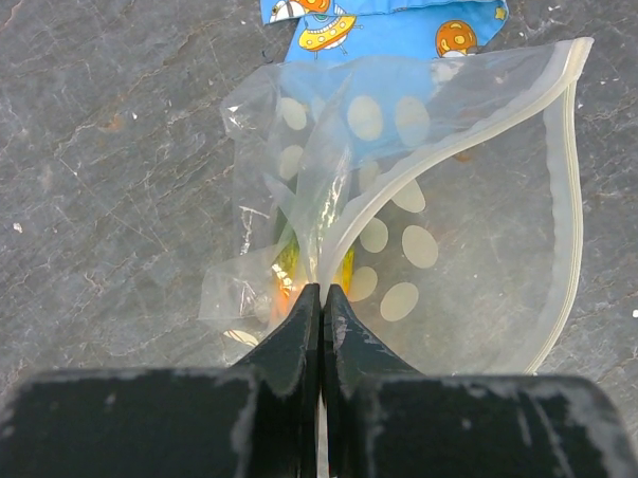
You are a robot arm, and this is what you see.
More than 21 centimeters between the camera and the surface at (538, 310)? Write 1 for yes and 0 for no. 1
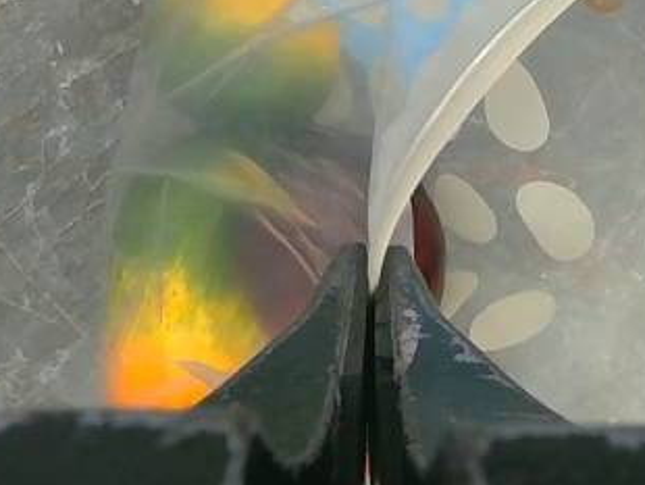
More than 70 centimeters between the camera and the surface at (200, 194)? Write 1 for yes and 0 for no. 0
